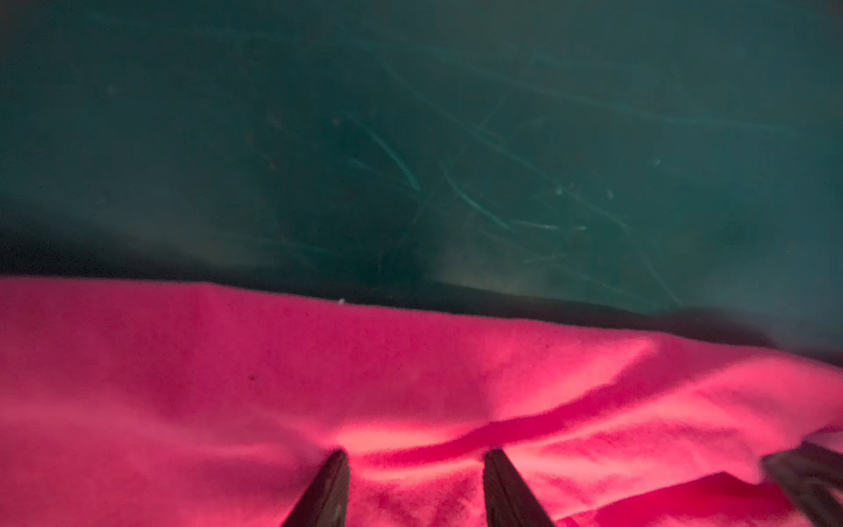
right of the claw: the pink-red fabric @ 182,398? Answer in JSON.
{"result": false}
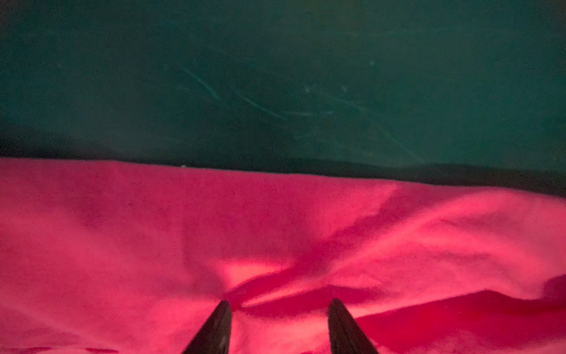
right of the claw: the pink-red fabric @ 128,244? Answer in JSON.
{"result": false}
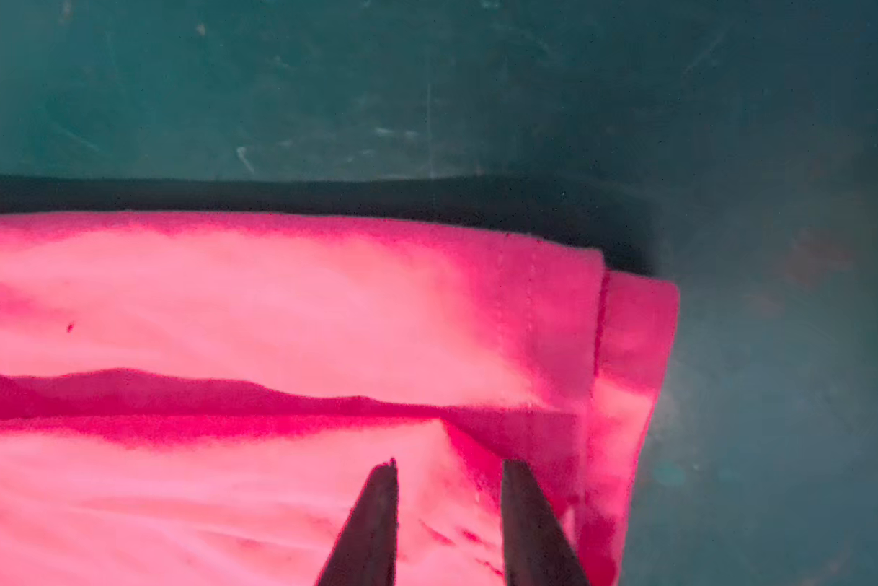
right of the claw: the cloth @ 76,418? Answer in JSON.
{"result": false}
